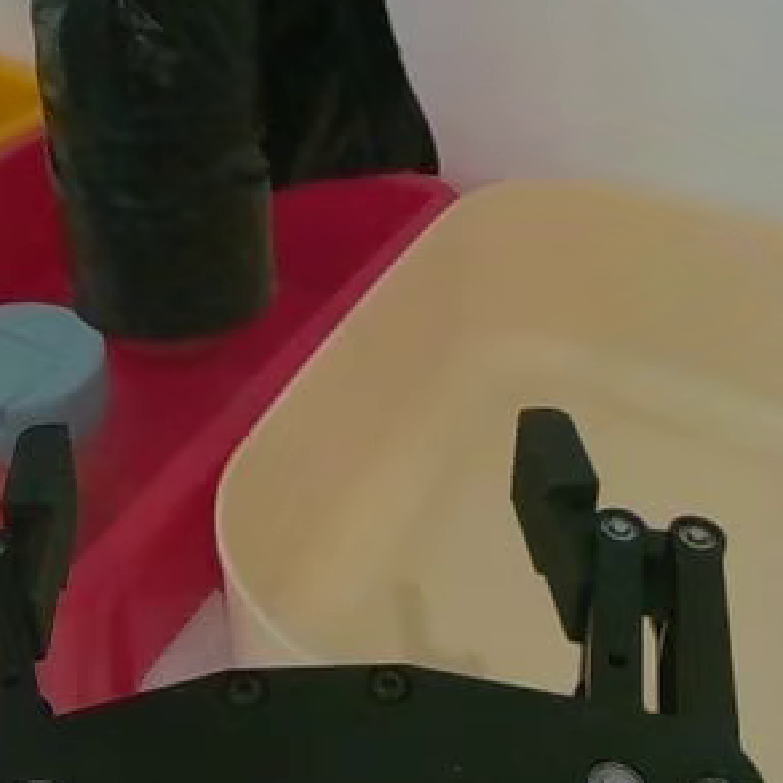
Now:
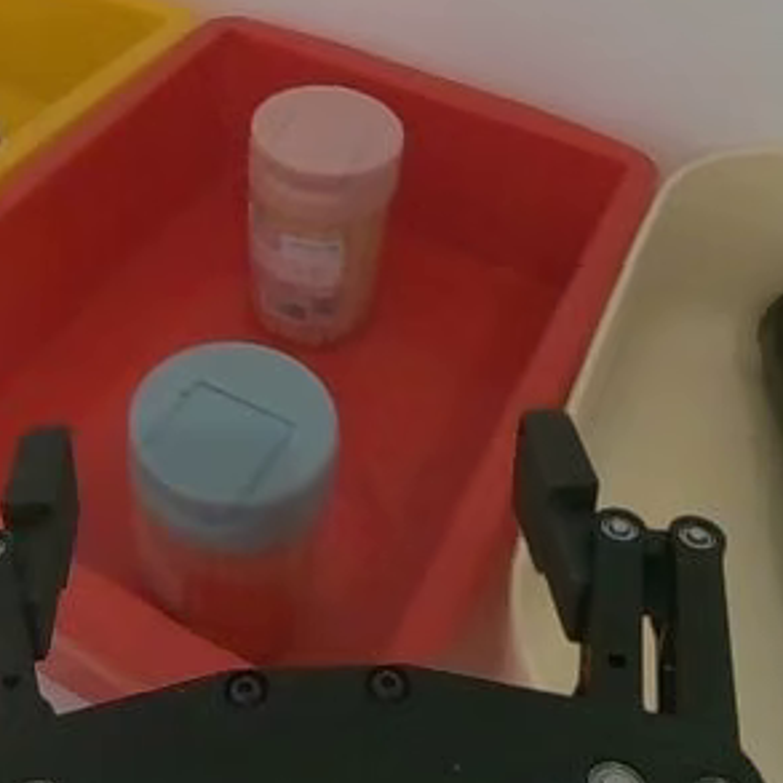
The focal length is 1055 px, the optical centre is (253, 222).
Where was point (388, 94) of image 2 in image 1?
hidden
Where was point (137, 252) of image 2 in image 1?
[25, 289]
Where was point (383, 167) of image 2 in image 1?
hidden
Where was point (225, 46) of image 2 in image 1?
hidden
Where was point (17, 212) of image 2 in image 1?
out of view
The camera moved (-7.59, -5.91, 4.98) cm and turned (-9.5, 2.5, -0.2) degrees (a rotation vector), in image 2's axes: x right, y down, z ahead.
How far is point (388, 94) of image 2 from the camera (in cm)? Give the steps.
Match in image 1: hidden, so can't triangulate
Estimated depth ≈ 39.9 cm
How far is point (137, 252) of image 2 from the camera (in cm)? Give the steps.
Match in image 1: (25, 289)
Lens distortion: small
With the camera's turn undone = (25, 289) rotated by (9.5, -2.5, 0.2) degrees = (-25, 112)
Shift in x = -25 - 137 = -162 px
Pixels from centre = -25 - 253 = -278 px
Depth = (focal length * move right - pixels from centre * move ahead) / shift = (1055 * (-7.59) - (-278) * 4.98) / (-162) = (-8007.45 - (-1384.44)) / (-162) = -6623.01 / (-162) = 40.9 cm
